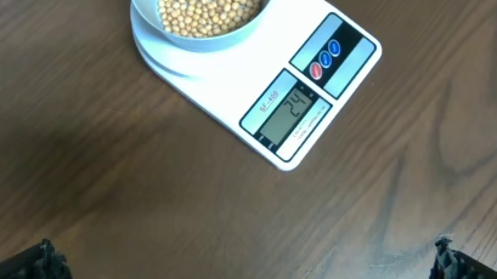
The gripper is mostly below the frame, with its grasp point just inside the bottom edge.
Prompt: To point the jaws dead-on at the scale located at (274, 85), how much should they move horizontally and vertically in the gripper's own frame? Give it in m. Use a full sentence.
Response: To line the gripper up with the scale located at (274, 85) in its own frame, it should move 0.021 m right and 0.044 m down.

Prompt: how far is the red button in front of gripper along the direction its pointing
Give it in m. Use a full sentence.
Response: Only counting the approach direction, the red button is forward of the fingertip plane by 0.270 m.

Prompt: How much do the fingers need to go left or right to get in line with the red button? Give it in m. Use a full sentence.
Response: The lateral move that lines the hand up with the red button is 0.059 m right.

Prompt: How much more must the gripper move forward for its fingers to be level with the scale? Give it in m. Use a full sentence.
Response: The gripper's remaining advance to be level with the scale is 0.259 m.

